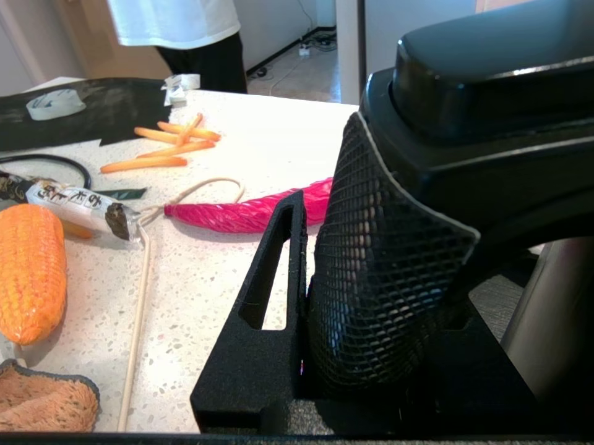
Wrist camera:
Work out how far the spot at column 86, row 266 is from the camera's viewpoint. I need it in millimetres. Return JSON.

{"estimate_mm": 317}

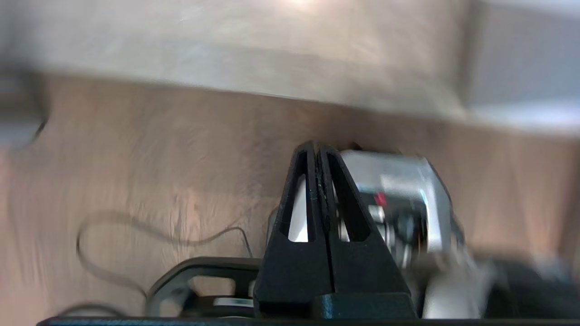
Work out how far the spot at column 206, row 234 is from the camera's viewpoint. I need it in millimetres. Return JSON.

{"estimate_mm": 1099}

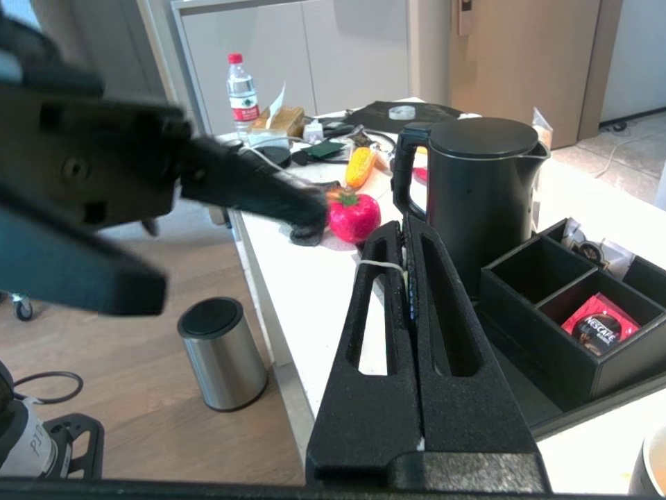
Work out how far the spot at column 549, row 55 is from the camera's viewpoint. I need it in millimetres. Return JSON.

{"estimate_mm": 2214}

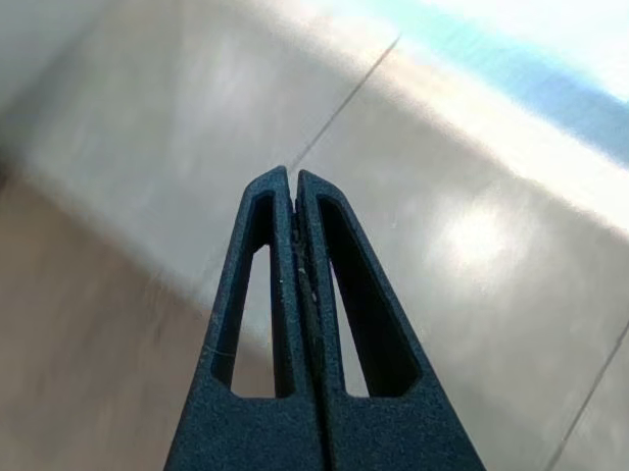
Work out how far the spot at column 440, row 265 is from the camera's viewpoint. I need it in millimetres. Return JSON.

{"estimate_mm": 1078}

